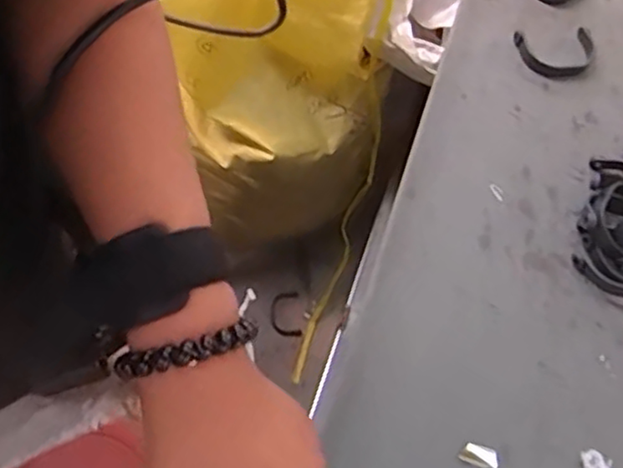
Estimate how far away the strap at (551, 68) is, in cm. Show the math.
Opposite edges: (518, 53), (594, 48)
True size ≈ 7.7 cm
Size in the image = √((594 − 518)² + (53 − 48)²) = 76 px
Focal length ≈ 660 px
Distance from the camera = focal length × true size ÷ size in the image = 660 × 7.7 ÷ 76 = 66.9 cm
